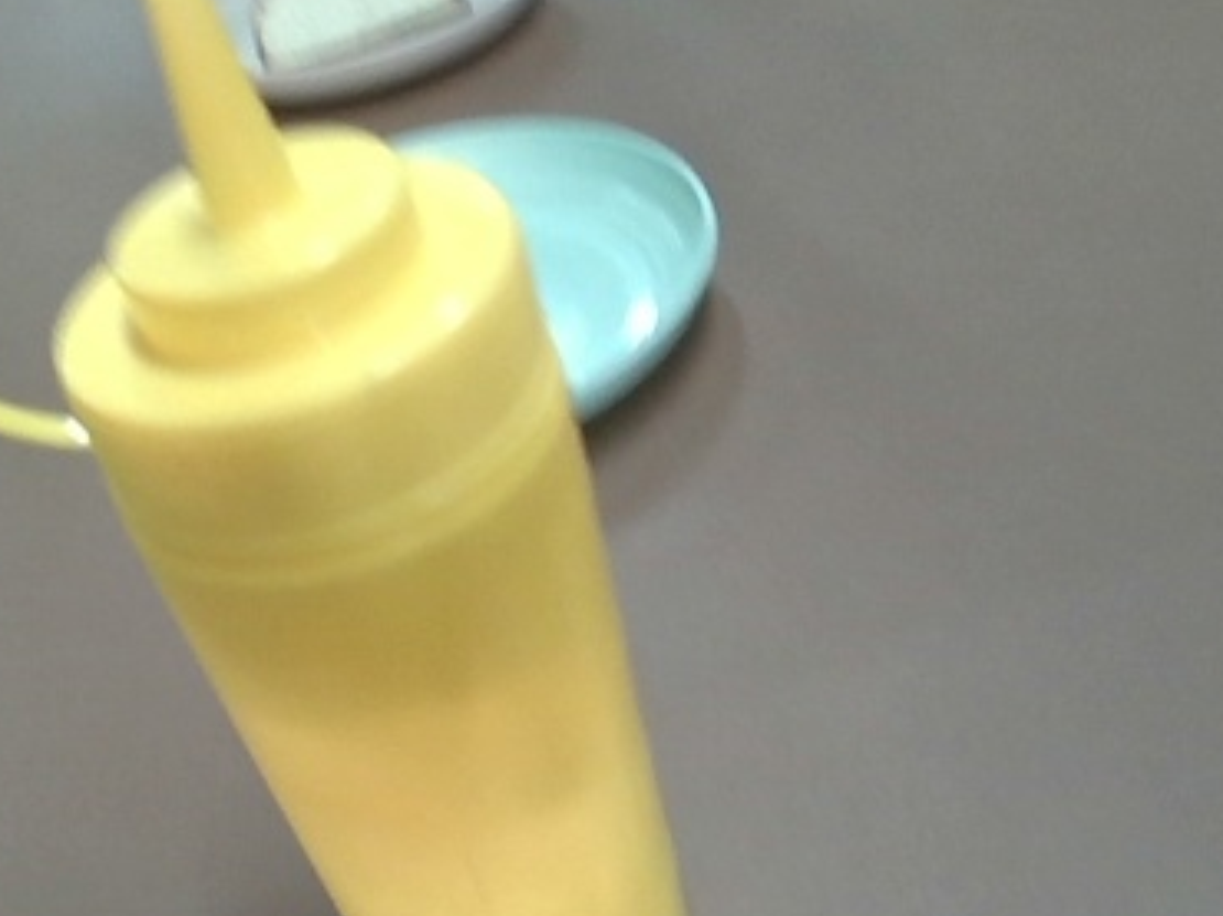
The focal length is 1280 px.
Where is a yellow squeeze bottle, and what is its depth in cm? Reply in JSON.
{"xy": [305, 352], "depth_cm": 14.2}
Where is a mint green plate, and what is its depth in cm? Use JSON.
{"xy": [619, 226], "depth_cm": 45.0}
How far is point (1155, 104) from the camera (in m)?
0.444
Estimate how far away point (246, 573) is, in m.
0.154
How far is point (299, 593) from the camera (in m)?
0.154
